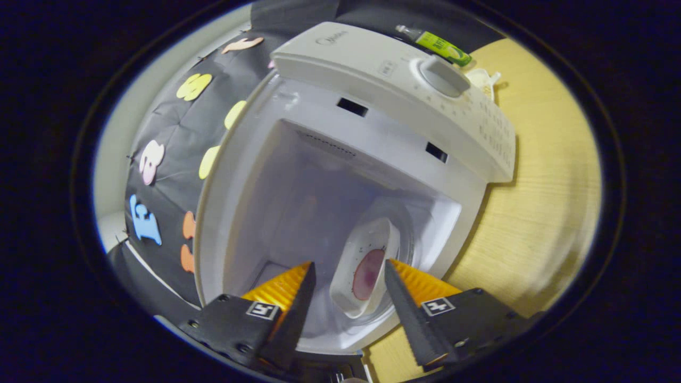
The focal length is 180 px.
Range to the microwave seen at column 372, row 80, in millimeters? 82
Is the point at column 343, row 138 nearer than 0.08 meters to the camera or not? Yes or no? No
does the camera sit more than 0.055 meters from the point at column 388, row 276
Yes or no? Yes
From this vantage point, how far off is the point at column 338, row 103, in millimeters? 109
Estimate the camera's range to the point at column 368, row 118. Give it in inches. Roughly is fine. 4
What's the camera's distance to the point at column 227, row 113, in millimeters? 490
